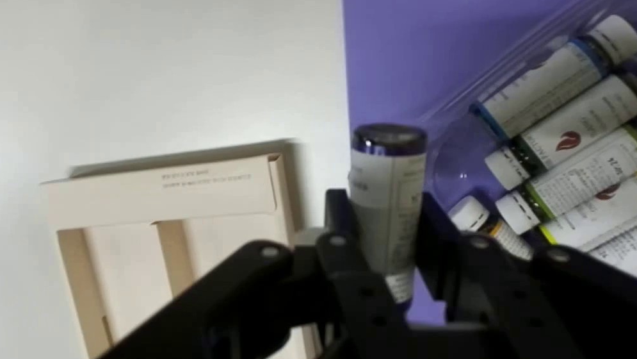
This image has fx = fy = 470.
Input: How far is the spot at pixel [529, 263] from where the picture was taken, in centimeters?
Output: Roughly 12.9 cm.
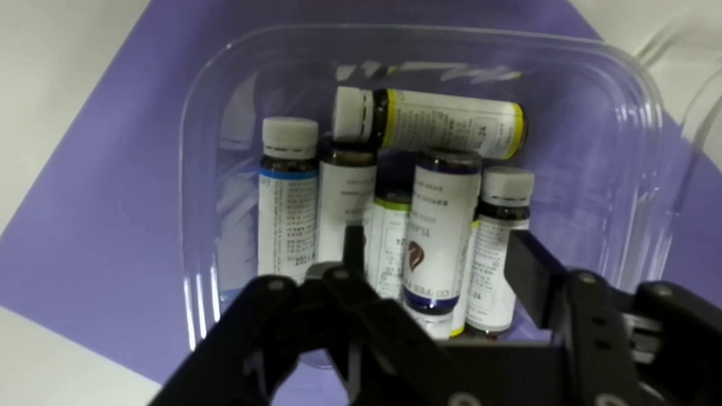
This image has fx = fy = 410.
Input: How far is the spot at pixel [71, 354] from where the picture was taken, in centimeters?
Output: Roughly 19.7 cm.
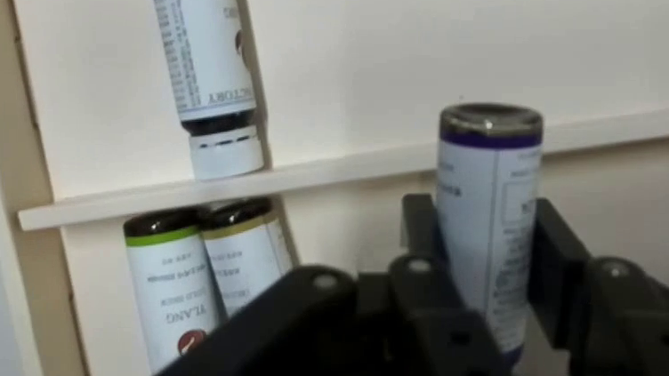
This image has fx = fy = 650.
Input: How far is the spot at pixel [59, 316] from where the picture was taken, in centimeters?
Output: Roughly 22.0 cm.
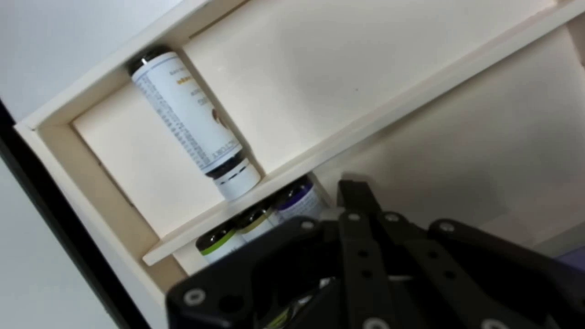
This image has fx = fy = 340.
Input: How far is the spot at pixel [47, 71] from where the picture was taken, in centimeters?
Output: Roughly 18.2 cm.
